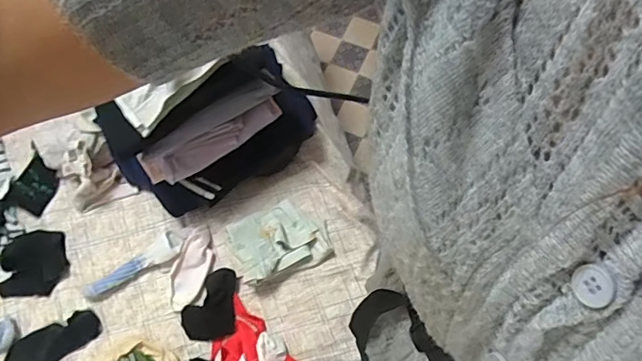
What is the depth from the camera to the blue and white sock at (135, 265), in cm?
86.8
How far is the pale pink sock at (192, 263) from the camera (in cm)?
86.9
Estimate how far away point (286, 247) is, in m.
0.836
